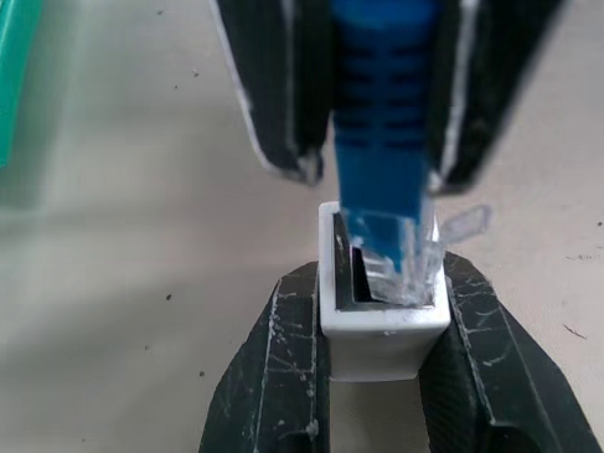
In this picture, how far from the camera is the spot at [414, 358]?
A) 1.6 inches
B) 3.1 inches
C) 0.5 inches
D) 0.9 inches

B

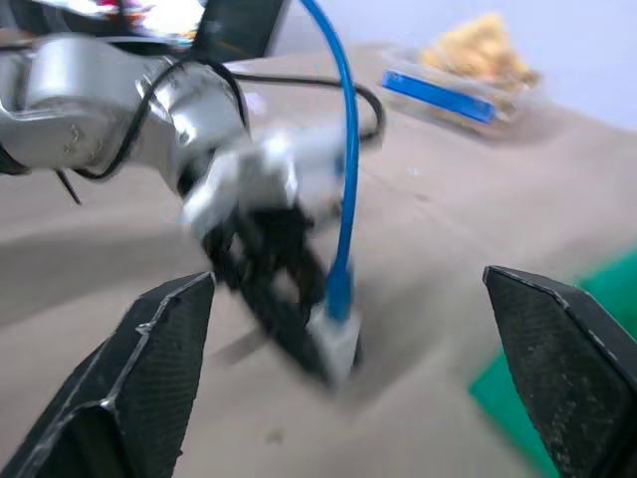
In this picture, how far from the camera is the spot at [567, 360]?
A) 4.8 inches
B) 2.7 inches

B

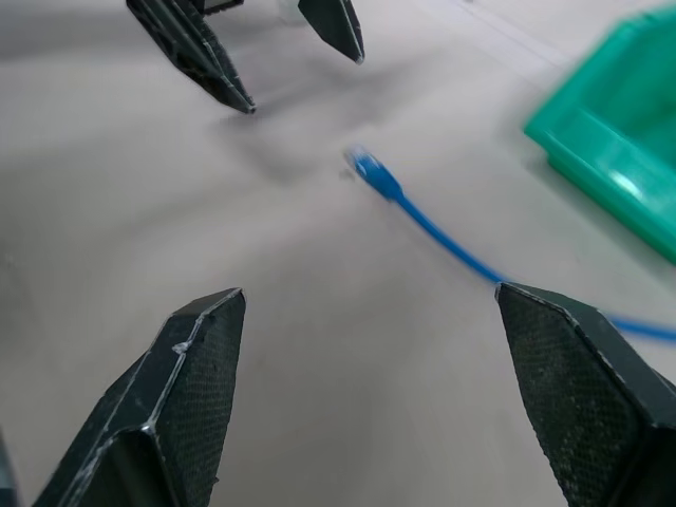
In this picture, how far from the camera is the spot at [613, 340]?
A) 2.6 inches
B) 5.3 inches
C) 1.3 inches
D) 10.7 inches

A

